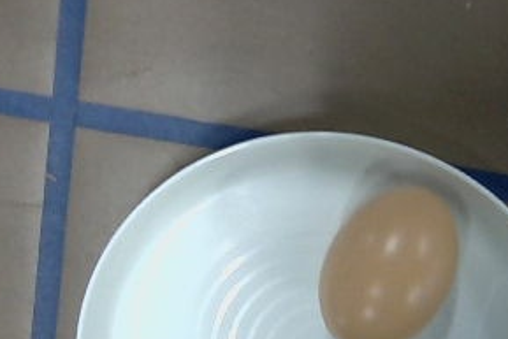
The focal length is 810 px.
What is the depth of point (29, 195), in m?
0.310
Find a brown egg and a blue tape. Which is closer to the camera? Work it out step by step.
Brown egg: pixel (389, 274), depth ≈ 26.3 cm
Blue tape: pixel (64, 104), depth ≈ 30.1 cm
Depths: 26.3 < 30.1
Answer: brown egg
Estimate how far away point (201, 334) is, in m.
0.309
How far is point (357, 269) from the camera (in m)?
0.269
